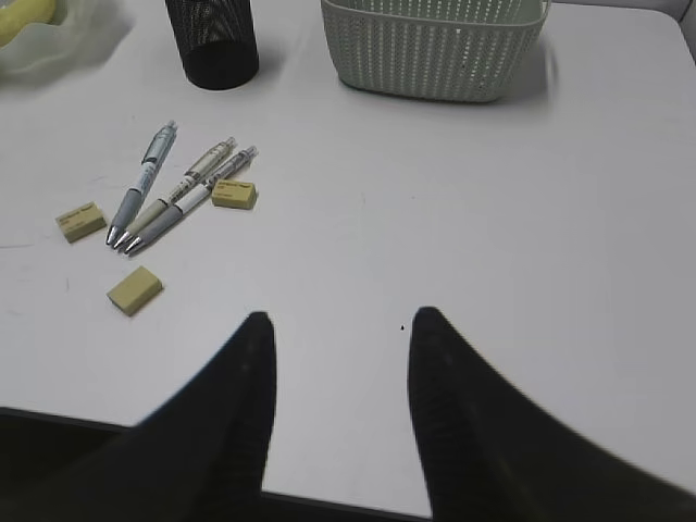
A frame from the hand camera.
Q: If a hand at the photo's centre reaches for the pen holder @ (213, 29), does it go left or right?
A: left
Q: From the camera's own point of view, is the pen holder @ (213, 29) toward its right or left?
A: left
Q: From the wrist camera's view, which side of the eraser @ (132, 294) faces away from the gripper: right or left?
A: left
